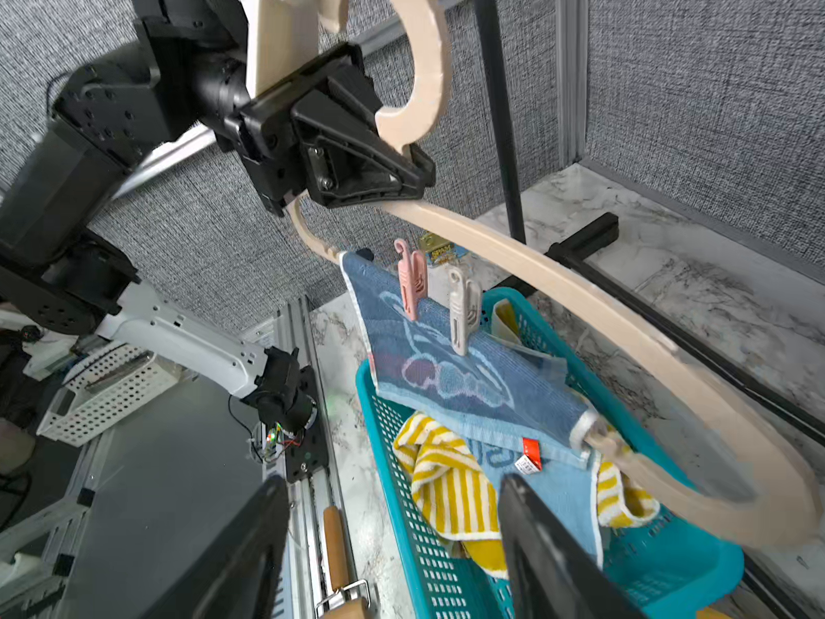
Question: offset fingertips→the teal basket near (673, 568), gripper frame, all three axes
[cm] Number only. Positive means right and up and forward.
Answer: (+24.9, -25.1, +11.7)

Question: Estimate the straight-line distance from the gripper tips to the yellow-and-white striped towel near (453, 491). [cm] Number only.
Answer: 35.2

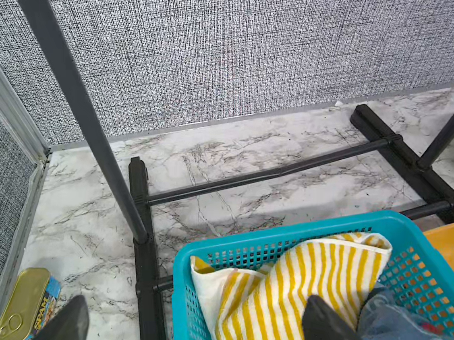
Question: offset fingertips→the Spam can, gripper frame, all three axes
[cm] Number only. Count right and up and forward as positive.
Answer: (-23.2, -27.6, +18.3)

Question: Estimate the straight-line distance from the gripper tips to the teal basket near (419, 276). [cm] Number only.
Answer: 41.7

